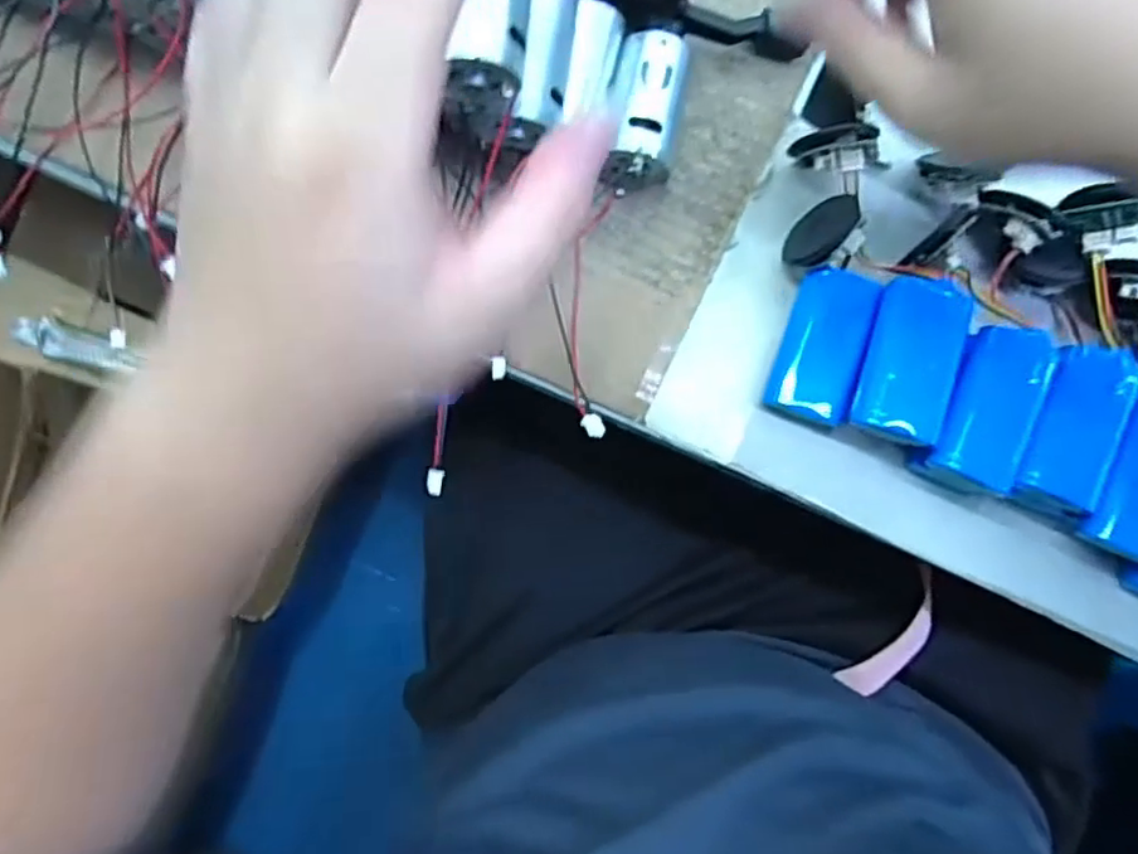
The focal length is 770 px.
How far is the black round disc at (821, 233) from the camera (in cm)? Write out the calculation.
Endpoints: (856, 196), (787, 268)
Physical span ≈ 4.5 cm
Apparent span = √((856 − 787)² + (268 − 196)²) = 100 px
Distance from the camera = focal length × physical span / apparent span = 770 × 4.5 / 100 = 34.6 cm
